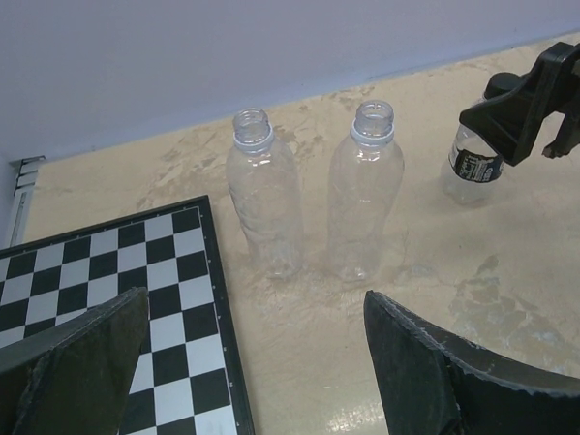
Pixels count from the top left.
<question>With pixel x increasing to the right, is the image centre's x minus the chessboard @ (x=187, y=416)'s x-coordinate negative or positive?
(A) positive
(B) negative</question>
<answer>A</answer>
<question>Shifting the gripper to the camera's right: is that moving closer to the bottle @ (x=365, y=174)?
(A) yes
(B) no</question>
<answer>A</answer>
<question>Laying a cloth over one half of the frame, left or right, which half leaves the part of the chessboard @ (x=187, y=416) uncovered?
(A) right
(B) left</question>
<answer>A</answer>
